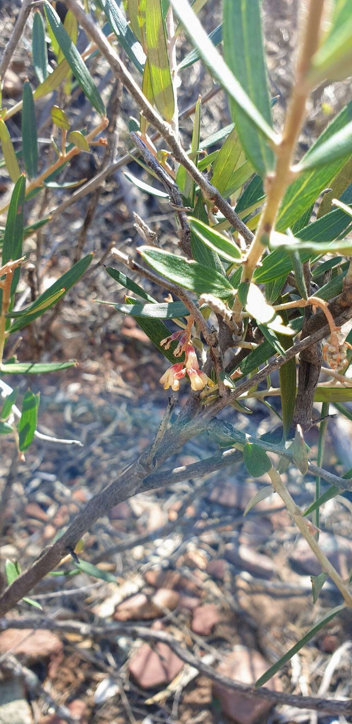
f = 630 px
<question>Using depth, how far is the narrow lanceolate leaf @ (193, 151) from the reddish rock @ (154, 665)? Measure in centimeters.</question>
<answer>45.5 cm</answer>
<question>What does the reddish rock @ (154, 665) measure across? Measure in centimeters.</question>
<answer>4.3 cm</answer>
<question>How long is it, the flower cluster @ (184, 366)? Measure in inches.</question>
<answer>1.0 in</answer>
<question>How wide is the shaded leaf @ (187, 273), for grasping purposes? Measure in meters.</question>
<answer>0.009 m</answer>
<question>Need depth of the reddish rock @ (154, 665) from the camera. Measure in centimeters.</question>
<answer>55.6 cm</answer>
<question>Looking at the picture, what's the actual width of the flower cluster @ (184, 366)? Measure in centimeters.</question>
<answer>1.6 cm</answer>
